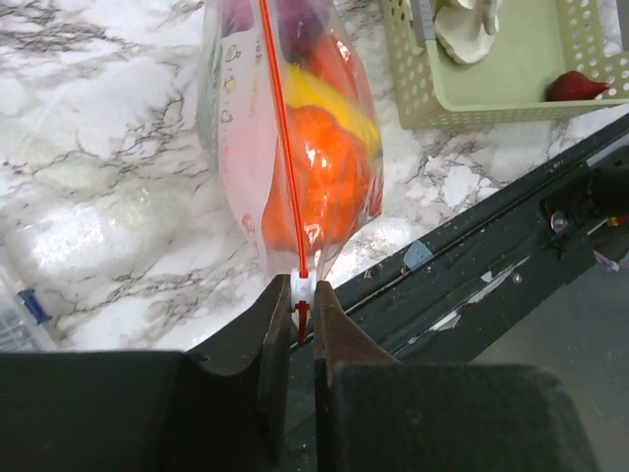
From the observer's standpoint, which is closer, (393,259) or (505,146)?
(393,259)

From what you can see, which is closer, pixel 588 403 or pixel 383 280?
pixel 383 280

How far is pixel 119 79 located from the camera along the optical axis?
32.6cm

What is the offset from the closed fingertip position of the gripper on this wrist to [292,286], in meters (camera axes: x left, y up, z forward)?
(0.002, 0.003, -0.014)

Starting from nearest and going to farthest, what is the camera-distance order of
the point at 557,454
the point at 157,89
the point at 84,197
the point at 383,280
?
the point at 557,454, the point at 84,197, the point at 157,89, the point at 383,280

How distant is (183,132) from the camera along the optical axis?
34.2cm

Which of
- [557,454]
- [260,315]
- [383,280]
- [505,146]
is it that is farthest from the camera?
[505,146]

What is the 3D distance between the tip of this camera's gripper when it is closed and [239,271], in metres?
0.216

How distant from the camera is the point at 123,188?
0.324 metres

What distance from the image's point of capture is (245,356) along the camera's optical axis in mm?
75

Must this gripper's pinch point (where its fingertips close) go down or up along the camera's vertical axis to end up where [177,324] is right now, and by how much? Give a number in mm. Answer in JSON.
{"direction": "down", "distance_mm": 55}

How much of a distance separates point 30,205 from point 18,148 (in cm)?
4.5

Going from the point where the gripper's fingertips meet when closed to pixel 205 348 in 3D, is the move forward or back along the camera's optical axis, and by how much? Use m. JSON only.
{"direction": "back", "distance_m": 0.069}

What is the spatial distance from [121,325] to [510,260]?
42.7 cm

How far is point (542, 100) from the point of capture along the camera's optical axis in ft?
1.604

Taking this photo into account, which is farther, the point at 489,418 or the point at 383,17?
the point at 383,17

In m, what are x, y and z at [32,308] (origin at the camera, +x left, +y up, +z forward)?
(0.197, -0.047, 0.264)

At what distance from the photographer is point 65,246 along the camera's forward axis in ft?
1.009

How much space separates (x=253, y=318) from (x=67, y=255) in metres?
0.278

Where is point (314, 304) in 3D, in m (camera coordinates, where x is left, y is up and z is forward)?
(0.001, -0.020, 0.123)

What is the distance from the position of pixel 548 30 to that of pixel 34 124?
0.593 metres

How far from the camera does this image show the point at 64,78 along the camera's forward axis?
312mm

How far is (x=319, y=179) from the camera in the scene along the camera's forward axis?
0.135 meters

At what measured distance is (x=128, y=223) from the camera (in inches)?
12.76

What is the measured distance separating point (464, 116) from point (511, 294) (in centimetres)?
22.3

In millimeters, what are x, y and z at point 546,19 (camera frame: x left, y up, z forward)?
(-301, 290, 499)

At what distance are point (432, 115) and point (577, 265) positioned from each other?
12.04 inches
